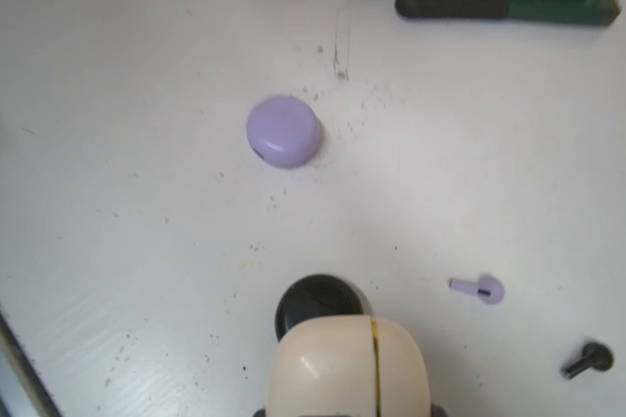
Operator: Which side of the black earbud @ (590, 359) would you tap to send it away from the middle of the picture, right or left?
Robot: Left
Operator: Compared with the right side of the image, does the left side show more or less of the black earbud @ (590, 359)?
Robot: Less
